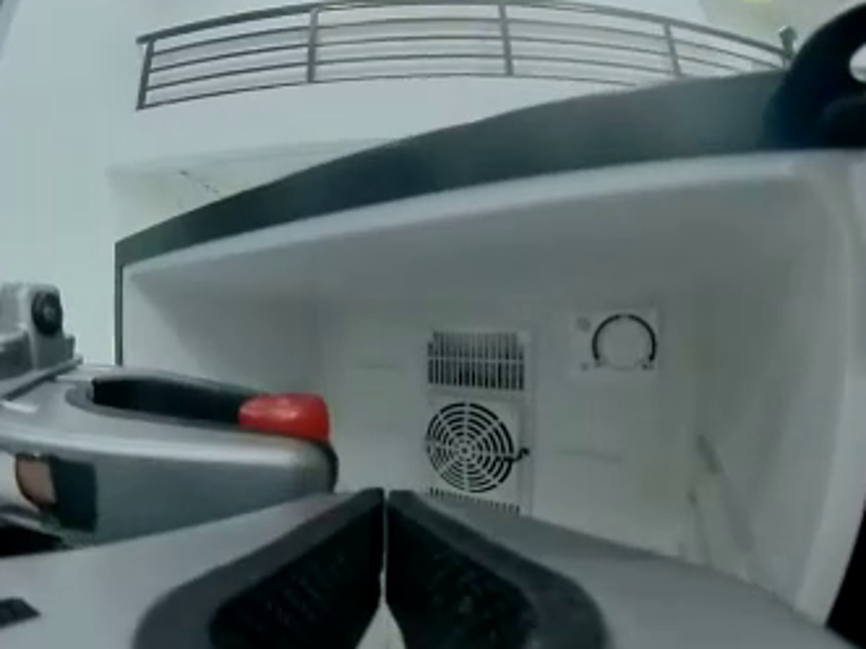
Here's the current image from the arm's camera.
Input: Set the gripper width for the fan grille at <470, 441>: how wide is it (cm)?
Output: 8.2 centimeters.
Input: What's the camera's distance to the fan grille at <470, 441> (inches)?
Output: 12.6 inches.
